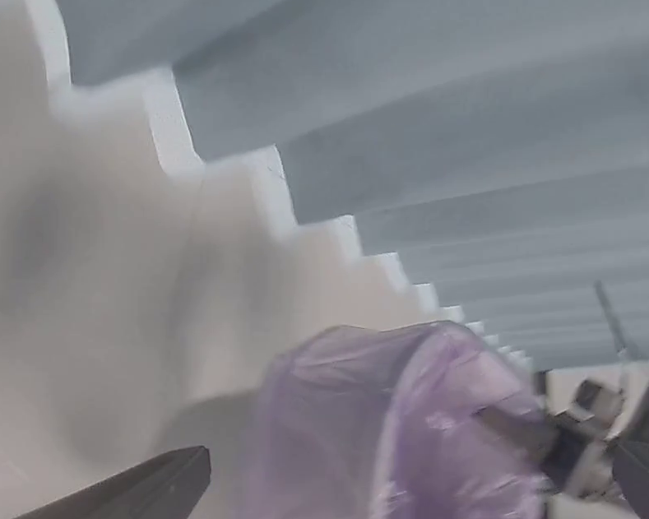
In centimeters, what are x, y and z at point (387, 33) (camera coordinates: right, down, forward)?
(5.1, -20.6, 35.5)

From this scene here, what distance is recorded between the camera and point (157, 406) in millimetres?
491

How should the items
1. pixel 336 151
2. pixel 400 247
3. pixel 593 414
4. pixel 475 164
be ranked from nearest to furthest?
pixel 593 414, pixel 475 164, pixel 336 151, pixel 400 247

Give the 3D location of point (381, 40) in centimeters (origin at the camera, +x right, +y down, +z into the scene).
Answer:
(4.7, -20.1, 36.0)

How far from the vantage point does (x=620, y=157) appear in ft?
1.35

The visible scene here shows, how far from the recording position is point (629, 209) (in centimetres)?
55.1

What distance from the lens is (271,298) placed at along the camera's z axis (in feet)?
2.22

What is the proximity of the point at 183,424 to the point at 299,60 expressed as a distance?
44.5 cm

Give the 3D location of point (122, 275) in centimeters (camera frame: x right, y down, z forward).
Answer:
(-23.5, 2.0, 48.4)

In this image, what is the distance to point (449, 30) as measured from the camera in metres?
0.33

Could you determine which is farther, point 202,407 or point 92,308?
point 202,407

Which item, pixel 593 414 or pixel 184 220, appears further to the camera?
pixel 184 220

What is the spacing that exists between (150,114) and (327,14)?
10.80 inches

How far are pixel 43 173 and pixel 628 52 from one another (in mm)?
655

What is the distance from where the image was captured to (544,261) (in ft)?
2.68

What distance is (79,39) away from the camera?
14.96 inches

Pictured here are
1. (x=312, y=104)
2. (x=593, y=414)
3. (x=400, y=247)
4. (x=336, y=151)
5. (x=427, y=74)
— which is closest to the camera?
(x=593, y=414)

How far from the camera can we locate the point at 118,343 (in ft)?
1.53

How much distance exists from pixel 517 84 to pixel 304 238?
0.44 meters

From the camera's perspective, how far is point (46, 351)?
39.8 centimetres

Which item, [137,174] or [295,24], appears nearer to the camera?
[295,24]

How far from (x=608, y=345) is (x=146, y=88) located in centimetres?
180.6

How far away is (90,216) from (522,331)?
4.454 feet
